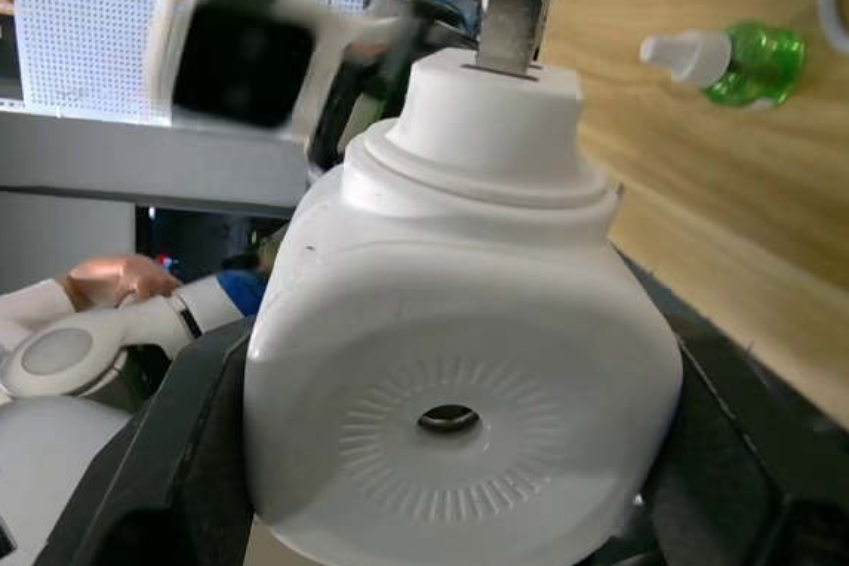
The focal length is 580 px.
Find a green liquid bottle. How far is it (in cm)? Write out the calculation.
Location: (744, 65)
Edges: (641, 57), (801, 68)
Span in the image = sqrt((801 - 641)^2 + (68 - 57)^2) = 160 px
Real span: about 8.3 cm
Distance from the camera = focal length * real span / span in the image = 580 * 8.3 / 160 = 30.1 cm
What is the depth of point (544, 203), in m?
0.07
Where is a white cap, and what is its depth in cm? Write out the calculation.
Location: (698, 57)
Edges: (686, 31), (686, 82)
Span in the image = 82 - 31 = 51 px
Real span: about 2.6 cm
Distance from the camera = focal length * real span / span in the image = 580 * 2.6 / 51 = 29.6 cm
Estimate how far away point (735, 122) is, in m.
0.35
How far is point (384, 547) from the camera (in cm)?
8.6
